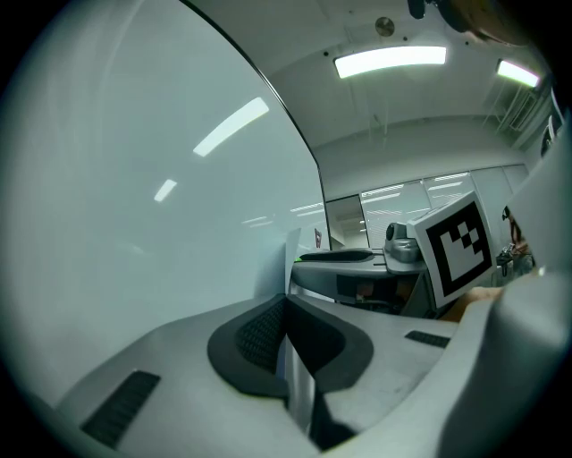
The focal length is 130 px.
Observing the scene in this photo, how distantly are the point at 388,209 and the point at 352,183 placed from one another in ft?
2.516

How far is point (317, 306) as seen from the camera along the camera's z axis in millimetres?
85

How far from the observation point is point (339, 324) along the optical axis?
0.062 meters

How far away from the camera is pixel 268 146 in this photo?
0.165 m

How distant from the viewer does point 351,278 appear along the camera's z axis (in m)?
0.110

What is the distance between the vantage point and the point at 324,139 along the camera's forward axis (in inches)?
92.10

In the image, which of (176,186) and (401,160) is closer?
(176,186)

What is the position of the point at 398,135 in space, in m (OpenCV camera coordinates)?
(2.109, -1.764, 1.787)

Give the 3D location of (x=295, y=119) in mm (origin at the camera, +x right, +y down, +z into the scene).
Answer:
(160, -1833, 1882)

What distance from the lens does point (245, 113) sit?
0.127 m

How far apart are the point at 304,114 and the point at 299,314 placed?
2.584 m

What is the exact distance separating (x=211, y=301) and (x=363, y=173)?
2.727 metres

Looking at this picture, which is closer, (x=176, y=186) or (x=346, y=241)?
(x=176, y=186)

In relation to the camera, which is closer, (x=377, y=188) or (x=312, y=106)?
(x=312, y=106)

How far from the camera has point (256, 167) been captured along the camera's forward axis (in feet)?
0.434

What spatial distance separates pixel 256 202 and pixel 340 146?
3.021m

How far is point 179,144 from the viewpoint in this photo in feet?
0.202

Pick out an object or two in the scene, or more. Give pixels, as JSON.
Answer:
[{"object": "paper", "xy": [299, 394]}]
